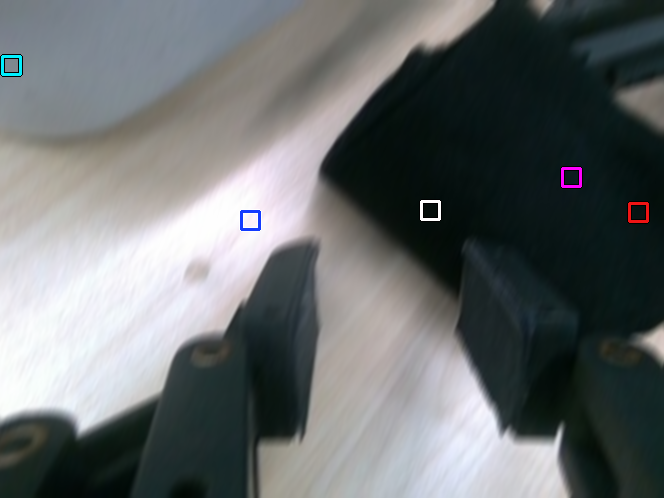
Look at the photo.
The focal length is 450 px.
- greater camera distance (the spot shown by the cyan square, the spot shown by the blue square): the spot shown by the blue square
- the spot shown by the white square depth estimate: 128 millimetres
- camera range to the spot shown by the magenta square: 118 millimetres
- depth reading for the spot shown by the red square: 115 millimetres
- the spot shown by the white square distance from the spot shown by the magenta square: 38 millimetres
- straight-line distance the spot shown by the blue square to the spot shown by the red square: 106 millimetres
